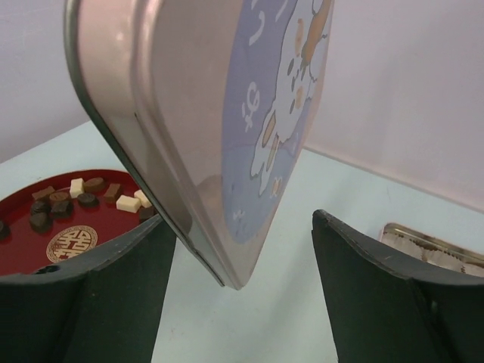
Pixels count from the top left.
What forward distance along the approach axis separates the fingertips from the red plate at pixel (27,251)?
That'd be 0.113 meters.
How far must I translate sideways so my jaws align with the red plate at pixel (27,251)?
Maybe 0.319 meters to the left.
